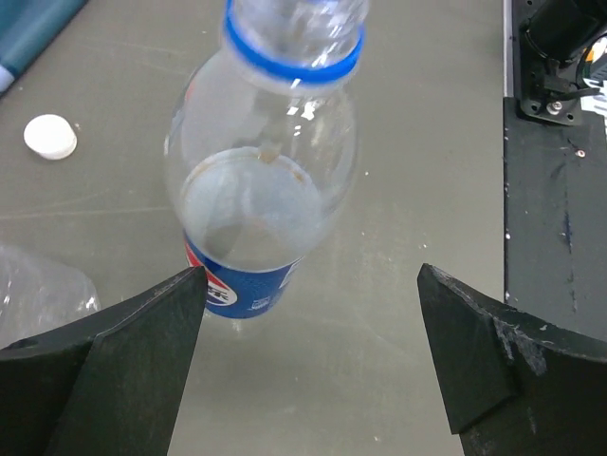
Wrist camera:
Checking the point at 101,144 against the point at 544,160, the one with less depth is the point at 101,144.
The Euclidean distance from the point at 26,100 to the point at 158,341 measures 294 mm.
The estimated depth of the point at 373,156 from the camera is 332 mm.
